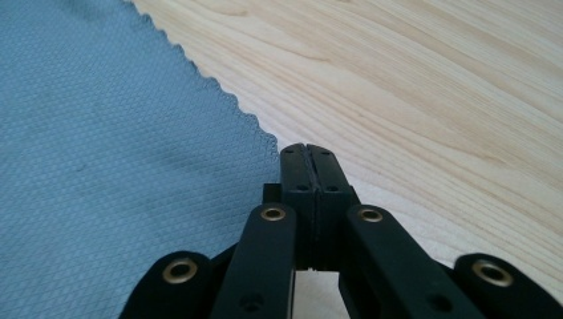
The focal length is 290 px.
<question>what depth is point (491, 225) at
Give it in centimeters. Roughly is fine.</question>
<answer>Roughly 14 cm.</answer>
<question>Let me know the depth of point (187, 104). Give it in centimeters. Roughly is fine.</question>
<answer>The depth is 14 cm.</answer>
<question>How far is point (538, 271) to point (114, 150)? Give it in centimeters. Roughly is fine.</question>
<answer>Looks like 20 cm.</answer>
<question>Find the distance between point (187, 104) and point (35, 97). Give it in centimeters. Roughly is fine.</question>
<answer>7 cm</answer>
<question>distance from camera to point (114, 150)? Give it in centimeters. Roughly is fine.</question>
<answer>12 cm, roughly.</answer>
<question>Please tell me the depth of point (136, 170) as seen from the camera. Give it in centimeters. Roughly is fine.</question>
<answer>It's 12 cm away.</answer>
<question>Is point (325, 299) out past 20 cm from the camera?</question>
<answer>No.</answer>
